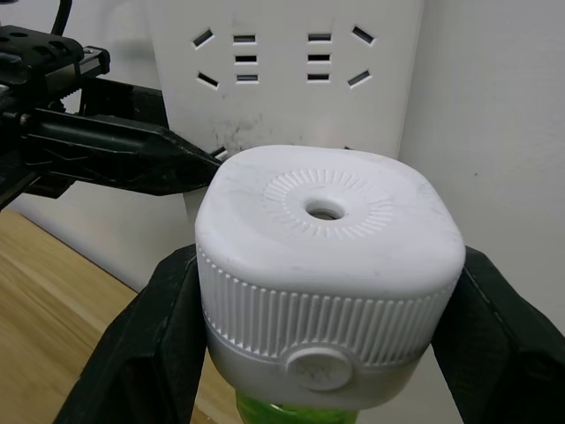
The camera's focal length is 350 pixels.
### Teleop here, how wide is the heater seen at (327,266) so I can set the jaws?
roughly 0.051 m

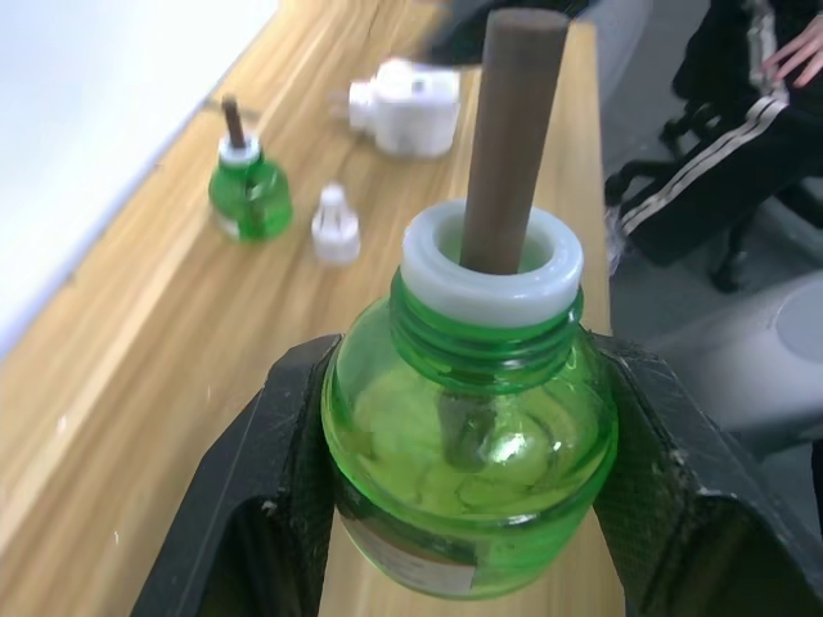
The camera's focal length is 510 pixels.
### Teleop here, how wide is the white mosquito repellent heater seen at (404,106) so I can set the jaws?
roughly 0.073 m

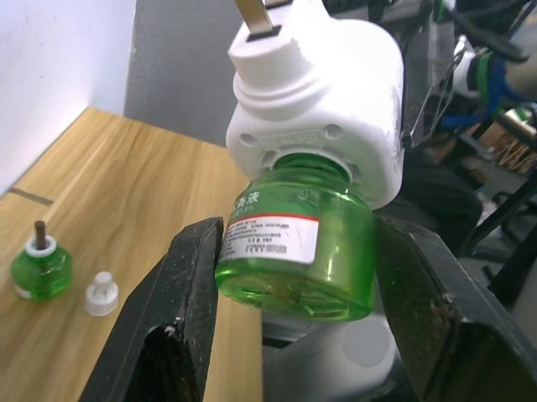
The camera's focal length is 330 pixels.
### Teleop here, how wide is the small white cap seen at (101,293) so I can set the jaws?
roughly 0.026 m

